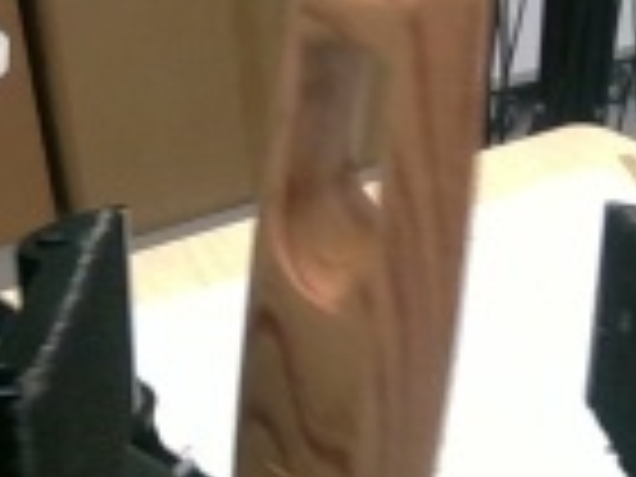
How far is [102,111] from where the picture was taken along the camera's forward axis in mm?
1882

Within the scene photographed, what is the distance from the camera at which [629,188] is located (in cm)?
67.0

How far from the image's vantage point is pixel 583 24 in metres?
1.48

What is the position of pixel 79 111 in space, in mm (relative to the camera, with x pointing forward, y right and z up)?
(1863, -457, 243)

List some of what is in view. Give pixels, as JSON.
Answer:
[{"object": "wooden handle", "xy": [356, 333]}]

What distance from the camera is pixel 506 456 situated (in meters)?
0.44

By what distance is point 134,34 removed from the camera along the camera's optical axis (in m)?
1.85

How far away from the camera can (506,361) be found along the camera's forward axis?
502 millimetres

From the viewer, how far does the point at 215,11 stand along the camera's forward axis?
191.5 centimetres

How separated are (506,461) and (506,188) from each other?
312mm

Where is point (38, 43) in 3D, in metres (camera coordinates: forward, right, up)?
(1.853, -0.533, 0.372)

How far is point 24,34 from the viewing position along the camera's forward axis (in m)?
1.86

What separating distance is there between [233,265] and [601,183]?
0.26 metres
